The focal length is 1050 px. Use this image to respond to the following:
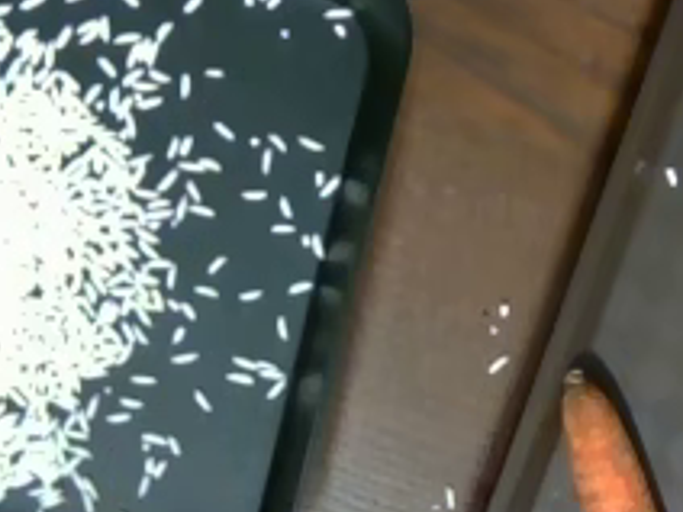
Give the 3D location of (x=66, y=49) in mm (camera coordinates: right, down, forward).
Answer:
(-69, -53, 286)

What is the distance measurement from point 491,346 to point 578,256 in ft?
0.114

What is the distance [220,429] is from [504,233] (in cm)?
9.3

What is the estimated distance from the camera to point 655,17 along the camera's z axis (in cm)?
28.4

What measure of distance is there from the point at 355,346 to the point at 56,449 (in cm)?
8.2

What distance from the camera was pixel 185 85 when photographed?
0.938ft

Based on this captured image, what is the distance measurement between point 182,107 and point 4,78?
0.145 feet

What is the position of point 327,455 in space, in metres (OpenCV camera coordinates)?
(-0.003, 0.055, 0.293)

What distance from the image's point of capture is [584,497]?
0.910 ft

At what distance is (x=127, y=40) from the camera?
0.286 metres

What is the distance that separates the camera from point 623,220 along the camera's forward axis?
0.284m

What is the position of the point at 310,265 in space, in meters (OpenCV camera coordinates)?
(-0.007, 0.003, 0.288)

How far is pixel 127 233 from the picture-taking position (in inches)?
11.35

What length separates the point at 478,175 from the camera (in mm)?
288

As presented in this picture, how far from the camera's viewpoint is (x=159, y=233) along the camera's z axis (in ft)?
0.945

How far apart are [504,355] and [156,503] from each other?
0.331 feet

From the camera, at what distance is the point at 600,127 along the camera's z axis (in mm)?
286

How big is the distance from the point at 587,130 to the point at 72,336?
14.8 centimetres
